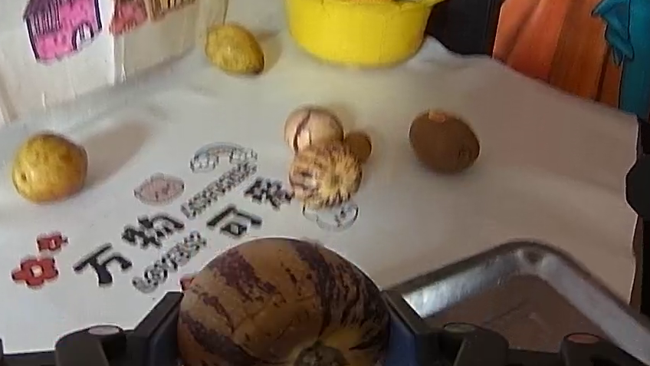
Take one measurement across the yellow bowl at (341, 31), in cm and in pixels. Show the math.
True size ≈ 17.1 cm
Edges: (285, 11), (427, 23)
Size in pixels = √((427 - 285)² + (23 - 11)²) = 143 px
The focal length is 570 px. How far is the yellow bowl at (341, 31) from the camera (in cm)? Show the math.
Distance = focal length · true size / size in pixels = 570 · 17.1 / 143 = 68.2 cm
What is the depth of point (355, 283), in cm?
12.9
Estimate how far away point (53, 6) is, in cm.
44.5
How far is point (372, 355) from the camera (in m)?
0.129
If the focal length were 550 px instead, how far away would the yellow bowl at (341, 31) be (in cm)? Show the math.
Distance = focal length · true size / size in pixels = 550 · 17.1 / 143 = 65.8 cm
